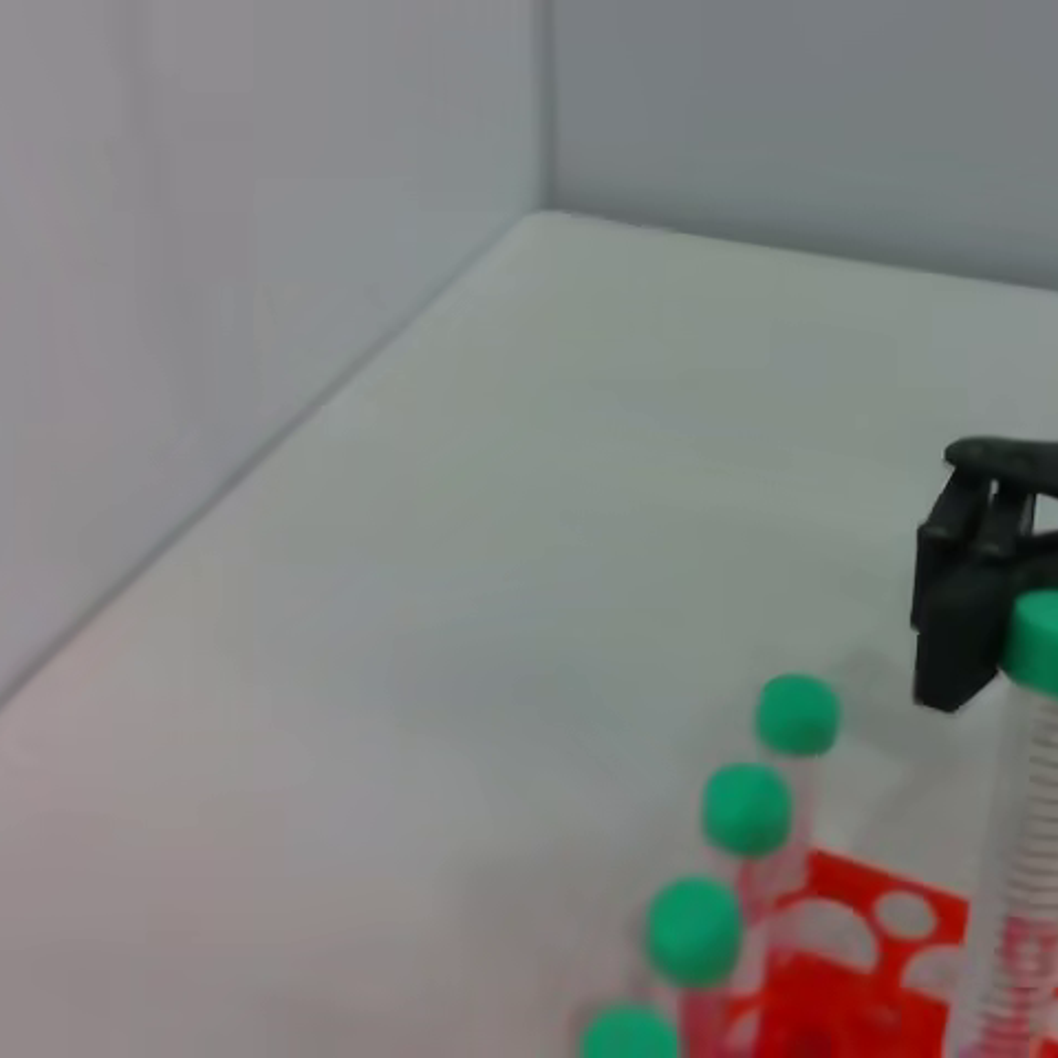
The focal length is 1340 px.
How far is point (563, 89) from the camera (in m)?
0.837
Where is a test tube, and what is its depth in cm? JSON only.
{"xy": [693, 915], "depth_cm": 28.1}
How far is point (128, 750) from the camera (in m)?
0.467
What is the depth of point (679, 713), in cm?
49.8
